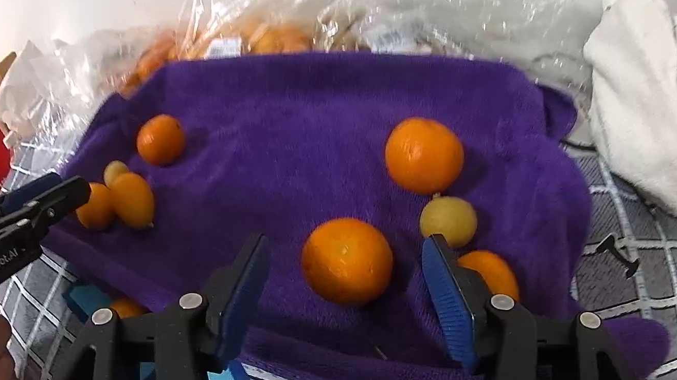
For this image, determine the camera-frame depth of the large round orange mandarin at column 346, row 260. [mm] 123 millimetres
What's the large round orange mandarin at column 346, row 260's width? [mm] 39 millimetres
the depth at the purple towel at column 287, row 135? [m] 0.224 metres
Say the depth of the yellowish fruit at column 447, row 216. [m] 0.137 metres
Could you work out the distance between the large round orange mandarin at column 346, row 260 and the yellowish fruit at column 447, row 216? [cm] 5.0 centimetres
